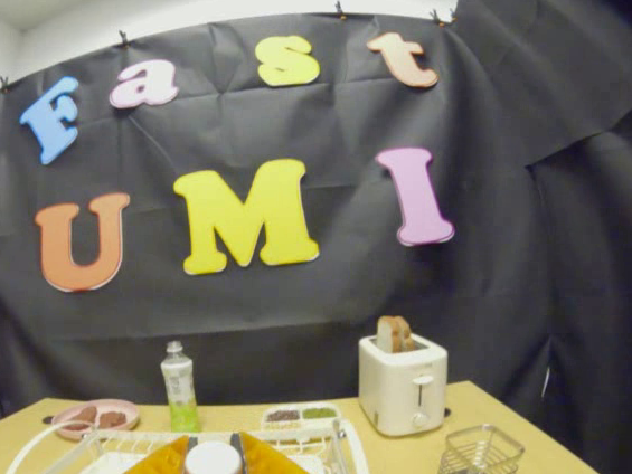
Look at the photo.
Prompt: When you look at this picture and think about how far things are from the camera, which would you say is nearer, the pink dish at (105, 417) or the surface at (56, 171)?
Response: the pink dish at (105, 417)

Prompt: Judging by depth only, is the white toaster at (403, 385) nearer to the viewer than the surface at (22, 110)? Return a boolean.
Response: true

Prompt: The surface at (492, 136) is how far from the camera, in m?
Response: ~1.028 m

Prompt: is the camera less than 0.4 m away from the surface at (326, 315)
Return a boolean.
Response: false

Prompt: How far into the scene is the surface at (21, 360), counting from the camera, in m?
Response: ~0.749 m

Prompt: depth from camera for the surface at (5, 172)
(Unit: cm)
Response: ~85.1 cm

